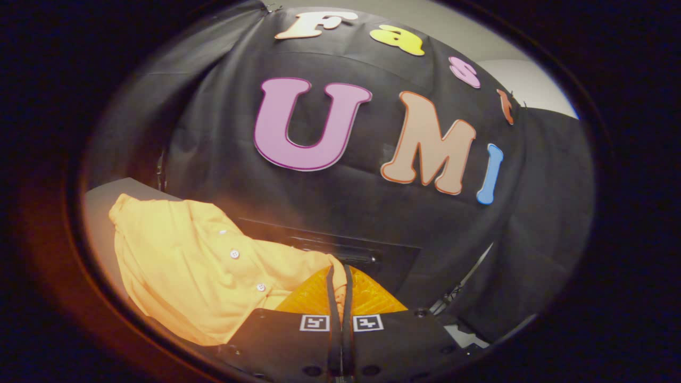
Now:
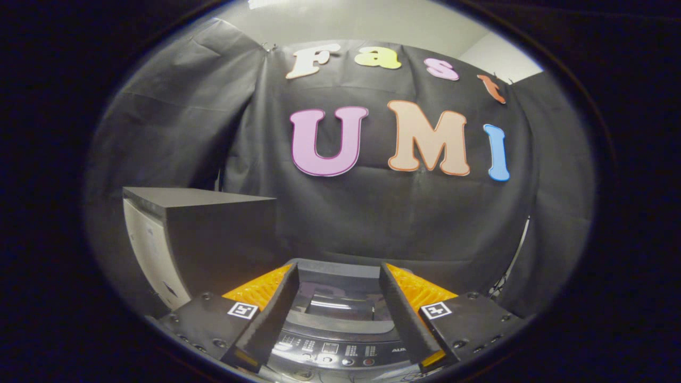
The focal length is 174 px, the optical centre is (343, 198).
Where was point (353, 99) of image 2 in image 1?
[354, 76]
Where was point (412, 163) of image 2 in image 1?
[408, 173]
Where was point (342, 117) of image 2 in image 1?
[334, 96]
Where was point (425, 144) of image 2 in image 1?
[428, 154]
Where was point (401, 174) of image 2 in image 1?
[391, 184]
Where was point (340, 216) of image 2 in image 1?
[304, 223]
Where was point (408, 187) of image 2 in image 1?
[394, 200]
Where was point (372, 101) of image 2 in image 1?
[379, 84]
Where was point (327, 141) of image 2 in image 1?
[304, 123]
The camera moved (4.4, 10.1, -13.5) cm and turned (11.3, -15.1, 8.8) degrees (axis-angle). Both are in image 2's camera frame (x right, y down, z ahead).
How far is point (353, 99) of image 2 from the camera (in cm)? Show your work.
In image 1: (354, 76)
Lens distortion: too large to triangulate
Depth ≈ 54.3 cm
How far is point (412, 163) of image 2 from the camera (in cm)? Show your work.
In image 1: (408, 173)
Lens distortion: too large to triangulate
Depth ≈ 52.8 cm
